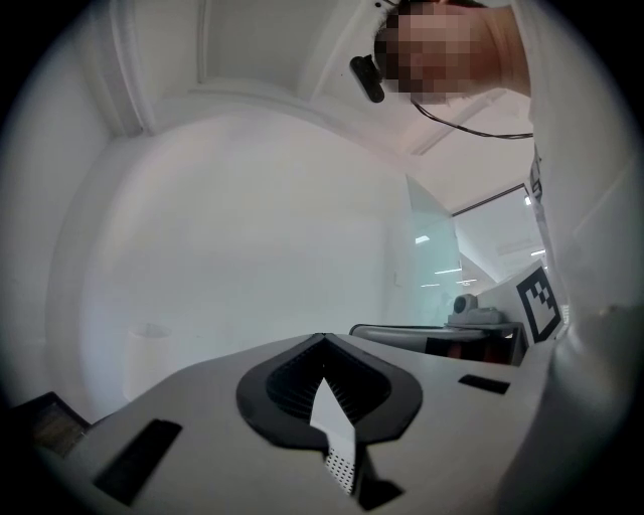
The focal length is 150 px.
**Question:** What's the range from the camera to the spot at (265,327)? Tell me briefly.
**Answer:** The spot at (265,327) sits 0.595 metres from the camera.

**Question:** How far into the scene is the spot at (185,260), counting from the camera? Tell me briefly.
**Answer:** The spot at (185,260) sits 0.526 metres from the camera.

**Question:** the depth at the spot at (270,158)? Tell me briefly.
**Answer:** The range from the camera to the spot at (270,158) is 0.777 metres.

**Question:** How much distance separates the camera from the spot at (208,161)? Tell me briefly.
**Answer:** From where the picture was taken, the spot at (208,161) is about 0.639 metres away.

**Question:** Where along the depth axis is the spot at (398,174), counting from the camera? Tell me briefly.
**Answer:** The camera sees the spot at (398,174) at a depth of 1.178 metres.

